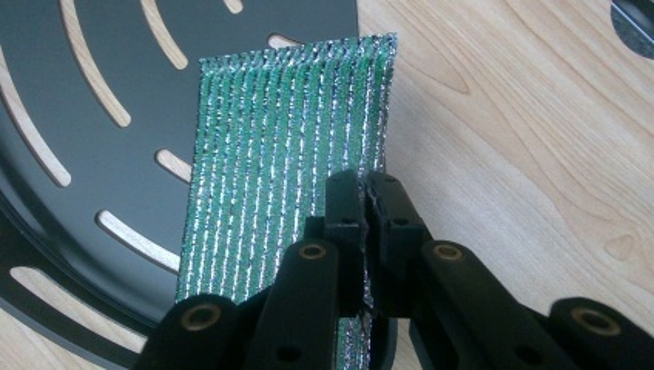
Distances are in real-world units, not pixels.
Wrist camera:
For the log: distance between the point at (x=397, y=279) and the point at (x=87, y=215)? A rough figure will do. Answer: That's roughly 6 inches.
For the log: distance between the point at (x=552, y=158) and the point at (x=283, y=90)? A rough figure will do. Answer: That's roughly 5 inches.
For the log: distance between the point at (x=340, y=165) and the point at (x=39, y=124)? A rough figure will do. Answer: That's roughly 6 inches.
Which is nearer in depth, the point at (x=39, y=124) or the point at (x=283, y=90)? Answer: Pretty sure it's the point at (x=283, y=90).
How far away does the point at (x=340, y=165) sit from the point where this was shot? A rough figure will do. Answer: Around 5 inches.
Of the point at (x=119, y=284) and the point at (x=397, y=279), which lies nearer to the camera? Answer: The closer one is the point at (x=397, y=279).
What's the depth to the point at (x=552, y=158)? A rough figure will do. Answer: Roughly 7 inches from the viewpoint.
